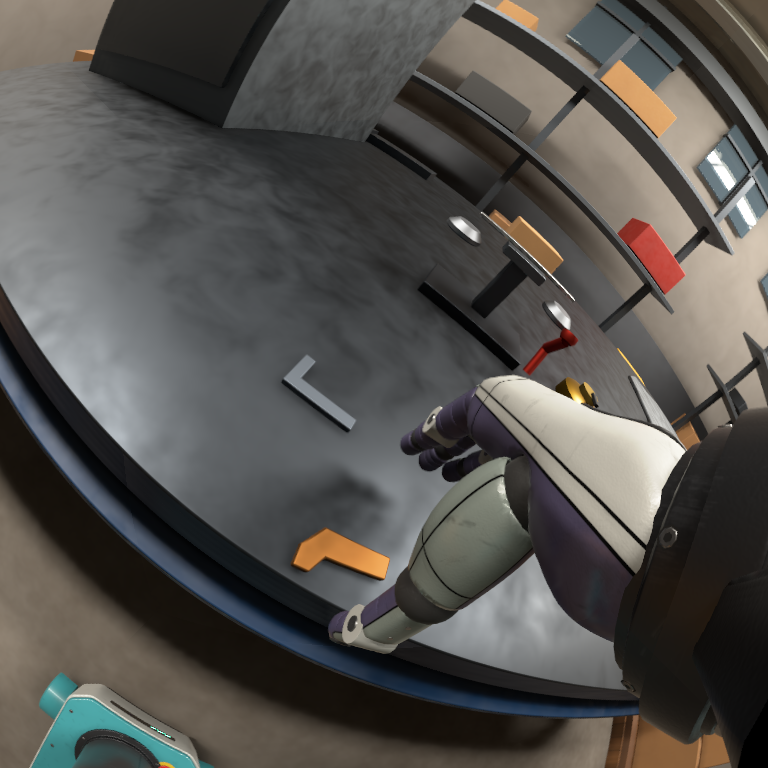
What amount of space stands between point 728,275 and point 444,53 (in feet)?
11.909

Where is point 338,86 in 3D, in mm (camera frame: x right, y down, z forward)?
(-121, -792, 642)

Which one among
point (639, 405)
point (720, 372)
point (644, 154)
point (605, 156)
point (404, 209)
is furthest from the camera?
point (720, 372)

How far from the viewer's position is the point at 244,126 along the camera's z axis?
0.521m

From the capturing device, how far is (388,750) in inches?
24.06

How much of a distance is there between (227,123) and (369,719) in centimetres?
159.6

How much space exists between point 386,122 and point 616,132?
2.172 meters

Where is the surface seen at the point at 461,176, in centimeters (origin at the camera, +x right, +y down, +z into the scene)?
(71.3, -191.0, 263.4)

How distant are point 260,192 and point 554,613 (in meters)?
0.589

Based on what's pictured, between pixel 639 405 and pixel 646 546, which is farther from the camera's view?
pixel 639 405

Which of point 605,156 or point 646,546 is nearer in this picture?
point 646,546

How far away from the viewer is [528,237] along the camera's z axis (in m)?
1.707

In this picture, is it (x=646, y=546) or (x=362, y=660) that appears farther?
(x=362, y=660)

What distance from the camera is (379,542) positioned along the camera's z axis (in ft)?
0.644

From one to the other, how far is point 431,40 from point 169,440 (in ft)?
4.434

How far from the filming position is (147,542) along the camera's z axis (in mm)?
176

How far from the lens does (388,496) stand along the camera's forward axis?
222 millimetres

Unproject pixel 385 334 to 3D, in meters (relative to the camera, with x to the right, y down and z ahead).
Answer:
(0.002, -0.050, 0.335)

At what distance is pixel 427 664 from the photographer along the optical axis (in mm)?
208

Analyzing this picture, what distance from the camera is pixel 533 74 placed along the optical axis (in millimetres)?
1871

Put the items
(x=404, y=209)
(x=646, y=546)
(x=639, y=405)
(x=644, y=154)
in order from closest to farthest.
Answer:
(x=646, y=546) < (x=404, y=209) < (x=639, y=405) < (x=644, y=154)

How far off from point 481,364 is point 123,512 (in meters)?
0.409

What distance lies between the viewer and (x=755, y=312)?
207.1 centimetres
